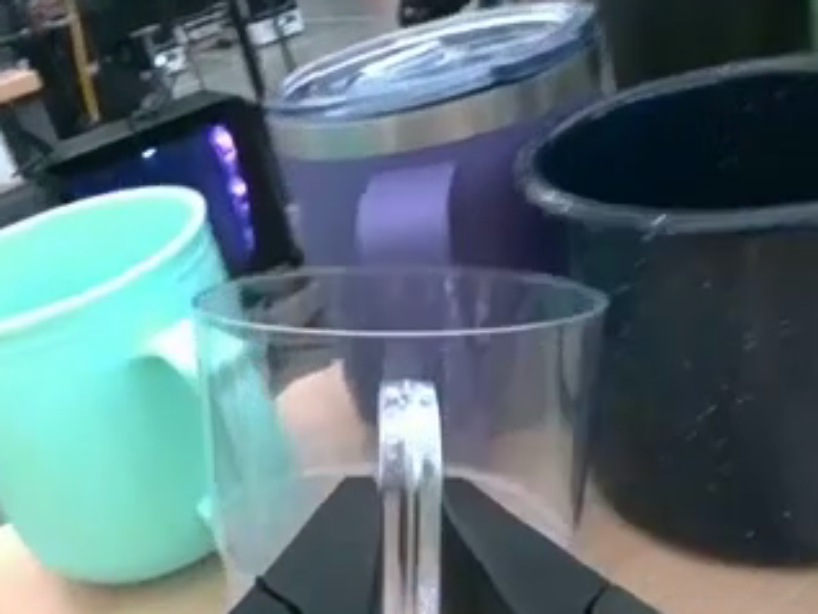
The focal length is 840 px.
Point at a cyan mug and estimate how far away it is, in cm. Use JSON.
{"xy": [70, 370], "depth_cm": 18.2}
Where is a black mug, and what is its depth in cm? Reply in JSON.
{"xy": [765, 292], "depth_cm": 14.7}
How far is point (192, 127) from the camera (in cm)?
214.6
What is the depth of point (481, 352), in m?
0.128
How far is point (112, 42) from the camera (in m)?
2.534
